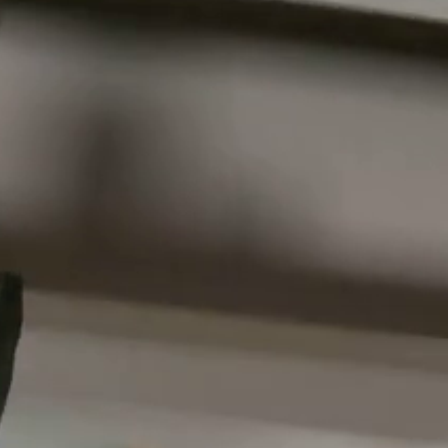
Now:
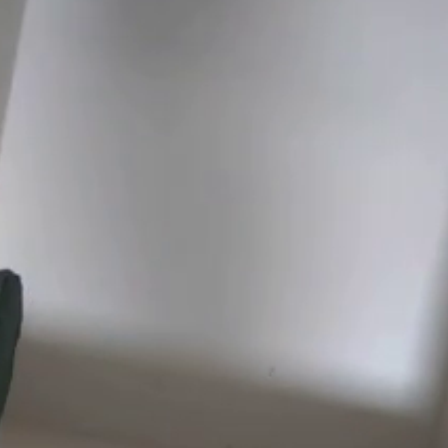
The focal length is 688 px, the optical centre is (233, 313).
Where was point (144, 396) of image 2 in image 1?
out of view
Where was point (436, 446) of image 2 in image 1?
out of view
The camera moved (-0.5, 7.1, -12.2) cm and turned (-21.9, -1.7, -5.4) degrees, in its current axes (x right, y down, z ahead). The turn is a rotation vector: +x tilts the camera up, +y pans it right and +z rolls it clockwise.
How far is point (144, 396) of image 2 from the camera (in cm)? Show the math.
Match in image 1: out of view, so can't triangulate
Depth by eye ≈ 45.7 cm
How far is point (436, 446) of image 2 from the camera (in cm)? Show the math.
Match in image 1: out of view, so can't triangulate
Depth by eye ≈ 45.9 cm
